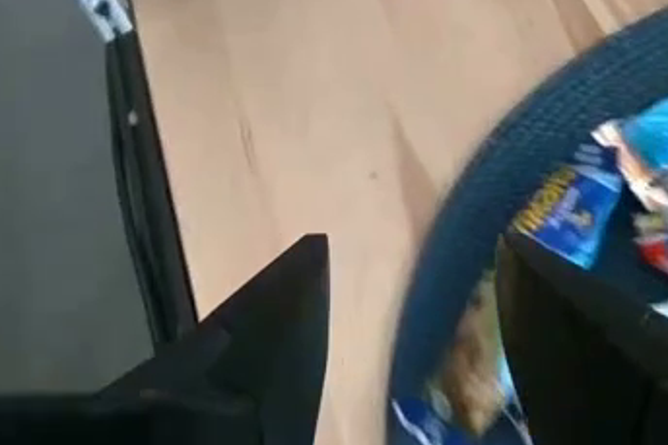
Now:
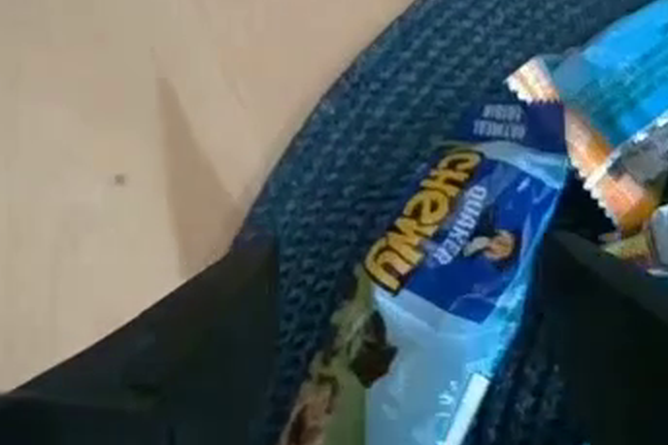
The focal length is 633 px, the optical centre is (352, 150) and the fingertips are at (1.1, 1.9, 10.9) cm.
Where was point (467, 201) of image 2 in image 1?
[568, 195]
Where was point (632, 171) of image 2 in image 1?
[663, 184]
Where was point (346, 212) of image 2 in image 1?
[501, 199]
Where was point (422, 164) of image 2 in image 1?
[545, 174]
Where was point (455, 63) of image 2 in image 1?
[568, 117]
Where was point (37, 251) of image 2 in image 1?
[329, 213]
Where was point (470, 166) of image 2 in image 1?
[570, 178]
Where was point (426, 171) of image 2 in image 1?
[546, 178]
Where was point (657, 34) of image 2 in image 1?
out of view
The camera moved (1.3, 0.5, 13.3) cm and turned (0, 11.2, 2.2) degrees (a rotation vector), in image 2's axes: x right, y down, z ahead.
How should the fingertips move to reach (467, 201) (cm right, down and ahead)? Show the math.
In image 1: (568, 195)
Lens distortion: small, but there's too little parallax to triangulate reliably
Depth ≈ 12.6 cm
Right of the camera = (x - centre x) × depth / focal length = (467 - 352) × 12.6 / 633 = 2.3 cm
Down from the camera = (y - centre y) × depth / focal length = (201 - 150) × 12.6 / 633 = 1.0 cm
Offset = (right, down, depth) - fingertips = (2.3, 1.0, 12.6) - (1.1, 1.9, 10.9) = (1.2, -0.9, 1.7) cm
Between the fingers? no
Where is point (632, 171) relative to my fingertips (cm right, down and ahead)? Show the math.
In image 1: (663, 184)
Lens distortion: small
With the camera's turn undone = (663, 184) rotated by (0, -11.2, -2.2) degrees = (522, 173)
Parallax in x = 522 - 632 = -110 px
Pixels from centre = 522 - 352 = 170 px
Depth = (focal length × move right - pixels from centre × move ahead) / parallax = (633 × 1.3 - 170 × 13.3) / (-110) = (822.9 - 2261) / (-110) = -1438.1 / (-110) = 13.1 cm
Right of the camera = (x - centre x) × depth / focal length = (632 - 352) × 13.1 / 633 = 5.8 cm
Down from the camera = (y - centre y) × depth / focal length = (171 - 150) × 13.1 / 633 = 0.4 cm
Offset = (right, down, depth) - fingertips = (5.8, 0.4, 13.1) - (1.1, 1.9, 10.9) = (4.7, -1.5, 2.2) cm
Between the fingers? no
